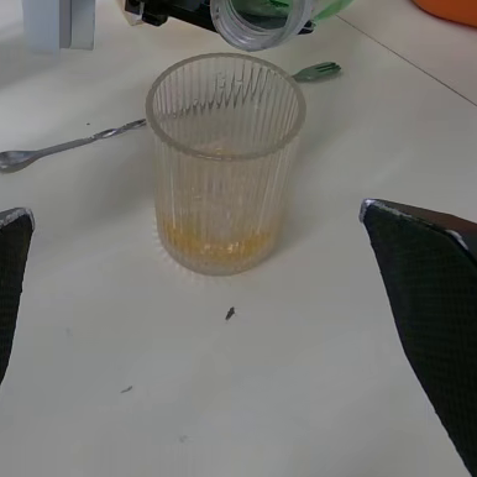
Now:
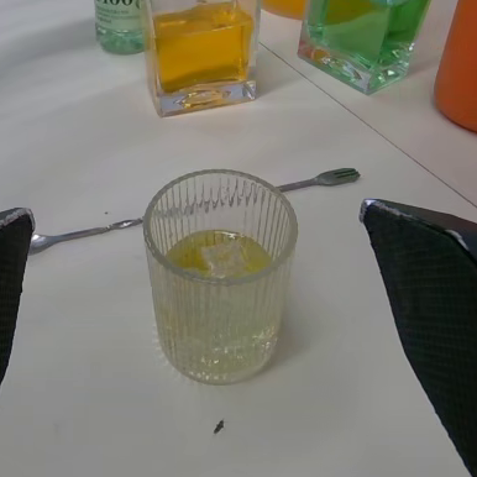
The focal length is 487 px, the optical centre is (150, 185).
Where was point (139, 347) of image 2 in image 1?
[141, 250]
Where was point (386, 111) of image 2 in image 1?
[359, 5]
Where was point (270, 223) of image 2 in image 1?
[271, 104]
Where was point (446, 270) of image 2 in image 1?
on the gripper
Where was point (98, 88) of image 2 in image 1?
hidden
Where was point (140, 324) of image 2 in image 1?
[139, 227]
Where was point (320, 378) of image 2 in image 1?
[323, 259]
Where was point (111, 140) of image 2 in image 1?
[83, 51]
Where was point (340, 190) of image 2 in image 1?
[322, 85]
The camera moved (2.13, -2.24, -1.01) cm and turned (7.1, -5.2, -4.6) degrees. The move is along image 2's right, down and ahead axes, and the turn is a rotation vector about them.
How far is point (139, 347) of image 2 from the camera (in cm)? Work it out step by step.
In image 1: (141, 250)
Lens distortion: small
With the camera's turn undone = (141, 250) rotated by (-7.1, 5.2, 4.6) degrees = (178, 314)
Disparity in x = 178 − 139 = 39 px
Pixels from centre = 178 − 150 = 28 px
Depth = (focal length × move right − pixels from centre × move ahead) / disparity = (487 × 2.13 − 28 × (-1.01)) / 39 = (1037.31 − (-28.28)) / 39 = 1065.59 / 39 = 27.3 cm
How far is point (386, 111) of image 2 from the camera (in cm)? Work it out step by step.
In image 1: (359, 5)
Lens distortion: small
With the camera's turn undone = (359, 5) rotated by (-7.1, 5.2, 4.6) degrees = (417, 83)
Disparity in x = 417 − 386 = 31 px
Pixels from centre = 417 − 150 = 267 px
Depth = (focal length × move right − pixels from centre × move ahead) / disparity = (487 × 2.13 − 267 × (-1.01)) / 31 = (1037.31 − (-269.67)) / 31 = 1306.98 / 31 = 42.2 cm
